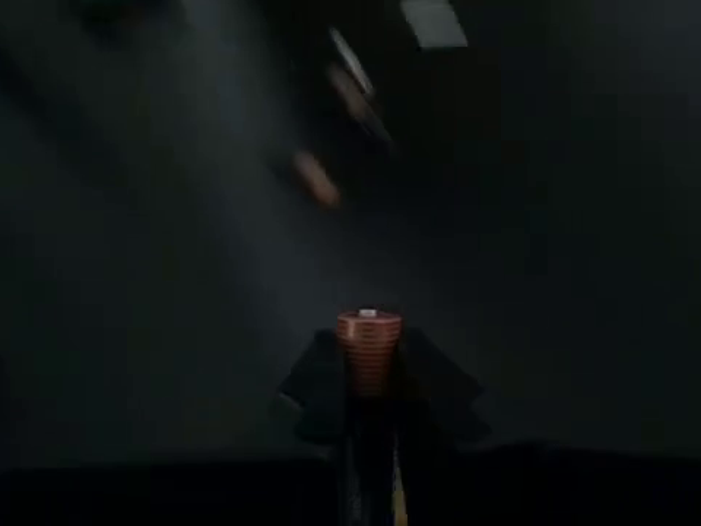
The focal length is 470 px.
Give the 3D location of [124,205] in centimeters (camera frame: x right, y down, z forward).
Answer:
(-16.4, -4.2, 33.1)

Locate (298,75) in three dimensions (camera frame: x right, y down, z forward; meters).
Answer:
(-0.038, -0.137, 0.344)

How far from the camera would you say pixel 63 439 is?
273mm

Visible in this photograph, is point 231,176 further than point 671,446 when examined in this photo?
Yes

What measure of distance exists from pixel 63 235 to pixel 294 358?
8.02 inches

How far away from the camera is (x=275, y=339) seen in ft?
0.893

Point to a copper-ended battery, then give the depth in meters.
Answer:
[367,348], 0.092 meters

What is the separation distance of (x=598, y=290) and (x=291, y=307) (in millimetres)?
164

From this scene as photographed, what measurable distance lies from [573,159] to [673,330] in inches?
4.13

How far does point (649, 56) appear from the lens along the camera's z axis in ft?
0.966

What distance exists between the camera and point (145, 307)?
29.6cm

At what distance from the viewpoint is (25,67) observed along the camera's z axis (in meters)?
0.413

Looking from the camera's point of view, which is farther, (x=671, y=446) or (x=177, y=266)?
(x=177, y=266)

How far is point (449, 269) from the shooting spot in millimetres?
268

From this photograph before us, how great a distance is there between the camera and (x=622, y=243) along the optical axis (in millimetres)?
256

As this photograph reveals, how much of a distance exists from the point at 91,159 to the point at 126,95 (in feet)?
0.204

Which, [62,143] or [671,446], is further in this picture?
[62,143]

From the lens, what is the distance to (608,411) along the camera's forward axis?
22.8cm
